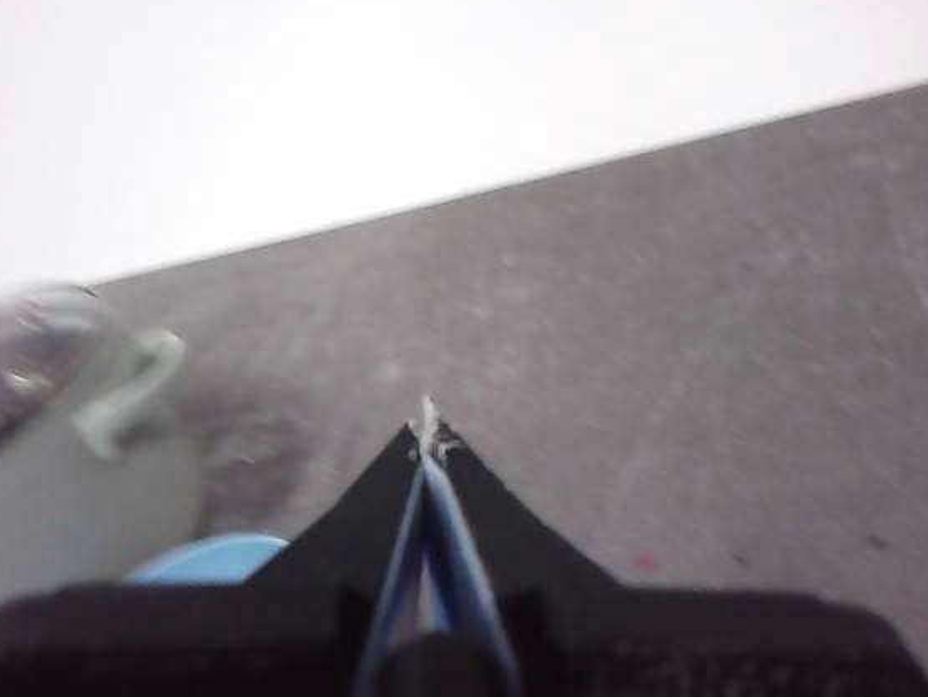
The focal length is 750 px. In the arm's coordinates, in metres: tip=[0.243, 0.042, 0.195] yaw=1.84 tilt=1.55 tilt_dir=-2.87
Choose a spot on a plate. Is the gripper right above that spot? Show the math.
Plate: at (205, 559)
Spot straight below the gripper: below the image
Error right in the image ~ -0.133 m
Error up in the image ~ 0.148 m
Image right, in the arm's axes = (cos(yaw), sin(yaw)) = (cos(1.84), sin(1.84)) = (-0.266, 0.964)
Image up, in the arm's axes = (-sin(yaw), cos(yaw)) = (-0.964, -0.266)
Move = error right * image right + error up * image up = -0.133 * (-0.266, 0.964) + 0.148 * (-0.964, -0.266) = (-0.107, -0.168) m
Goal = tip + move = (0.243, 0.042) + (-0.107, -0.168) = (0.136, -0.126) m
Length of the move = sqrt((-0.107)**2 + (-0.168)**2) = 0.199 m
Lined up (within 0.02 m)? 0.199 >= 0.02, so no
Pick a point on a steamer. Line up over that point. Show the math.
Steamer: at (15, 479)
Spot straight below the gripper: below the image
Error right in the image ~ -0.188 m
Error up in the image ~ 0.140 m
Image right, in the arm's axes = (cos(yaw), sin(yaw)) = (cos(1.84), sin(1.84)) = (-0.266, 0.964)
Image up, in the arm's axes = (-sin(yaw), cos(yaw)) = (-0.964, -0.266)
Move = error right * image right + error up * image up = -0.188 * (-0.266, 0.964) + 0.140 * (-0.964, -0.266) = (-0.085, -0.218) m
Goal = tip + move = (0.243, 0.042) + (-0.085, -0.218) = (0.158, -0.176) m
Length of the move = sqrt((-0.085)**2 + (-0.218)**2) = 0.234 m
Lined up before moving (within 0.02 m)? 0.234 >= 0.02, so no
